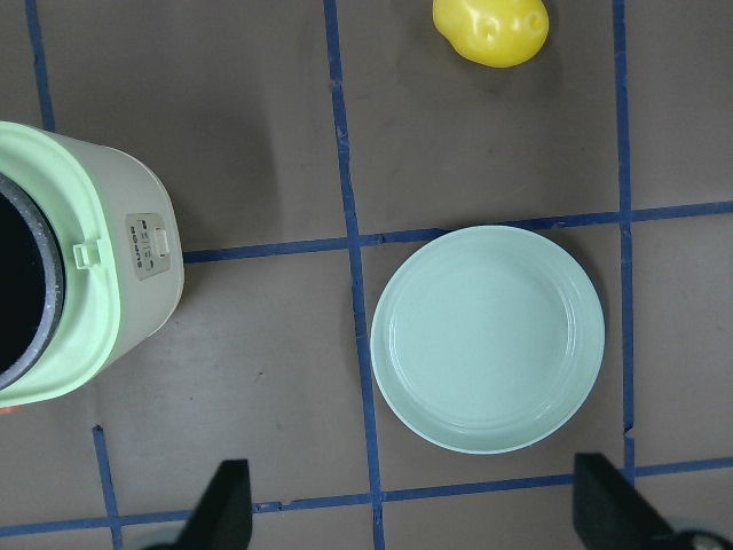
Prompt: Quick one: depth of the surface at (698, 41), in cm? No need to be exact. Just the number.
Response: 45

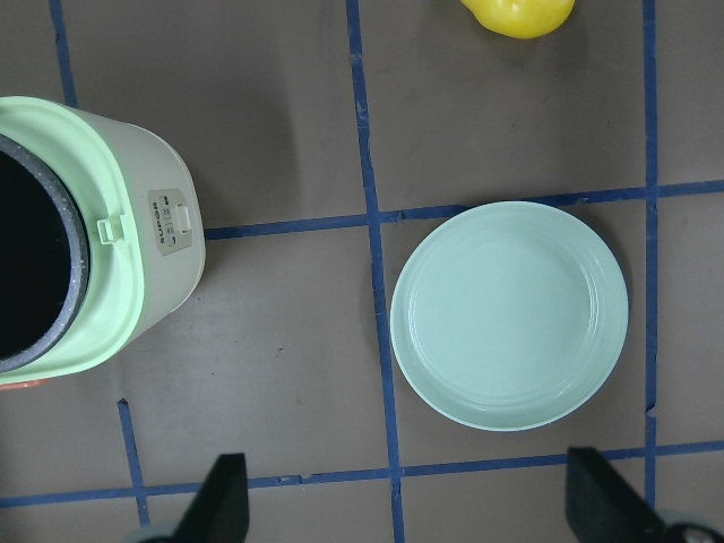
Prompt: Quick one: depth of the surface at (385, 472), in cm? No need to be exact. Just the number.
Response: 50

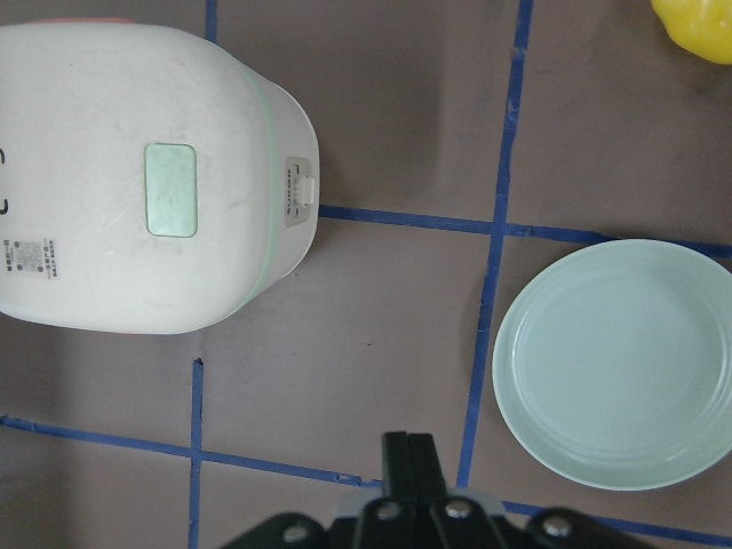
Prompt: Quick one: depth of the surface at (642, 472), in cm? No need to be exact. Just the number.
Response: 43

